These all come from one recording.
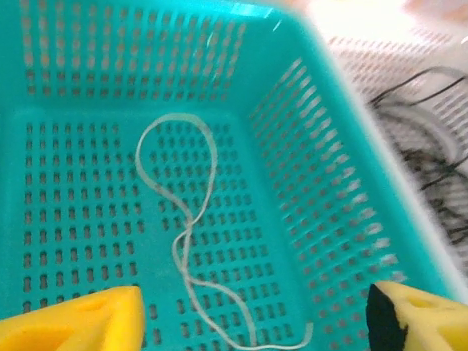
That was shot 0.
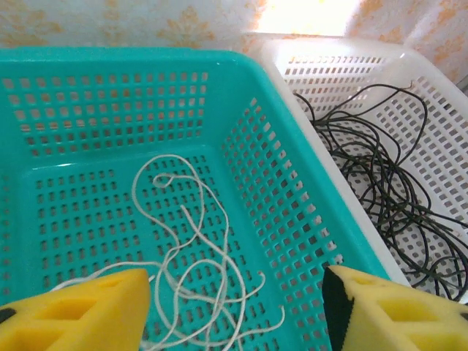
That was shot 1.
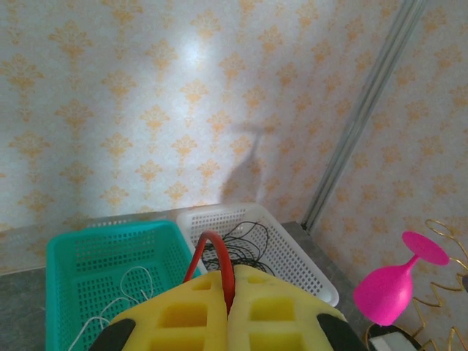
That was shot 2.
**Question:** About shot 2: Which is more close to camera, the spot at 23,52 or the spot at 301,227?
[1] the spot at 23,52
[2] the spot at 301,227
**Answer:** [1] the spot at 23,52

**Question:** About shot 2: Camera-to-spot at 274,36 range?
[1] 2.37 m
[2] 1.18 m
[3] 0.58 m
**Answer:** [3] 0.58 m

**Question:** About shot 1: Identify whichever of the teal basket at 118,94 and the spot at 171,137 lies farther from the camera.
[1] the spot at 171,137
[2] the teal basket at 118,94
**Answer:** [1] the spot at 171,137

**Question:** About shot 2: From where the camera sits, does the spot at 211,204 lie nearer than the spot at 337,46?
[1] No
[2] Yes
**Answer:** [1] No

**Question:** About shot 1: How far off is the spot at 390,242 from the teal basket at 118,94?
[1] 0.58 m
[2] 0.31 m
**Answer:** [2] 0.31 m

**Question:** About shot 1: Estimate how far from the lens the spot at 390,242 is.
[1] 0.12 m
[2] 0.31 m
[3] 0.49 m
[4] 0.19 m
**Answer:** [2] 0.31 m

